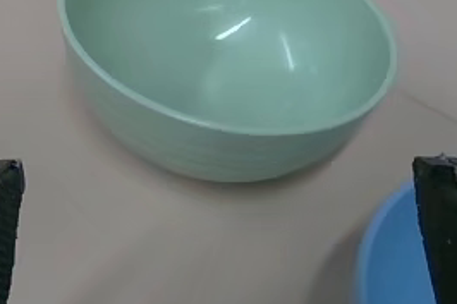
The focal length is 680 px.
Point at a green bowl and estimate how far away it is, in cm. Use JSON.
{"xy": [229, 59], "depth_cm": 30.9}
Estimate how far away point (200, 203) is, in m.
0.262
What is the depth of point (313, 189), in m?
0.274
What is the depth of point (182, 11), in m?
0.310
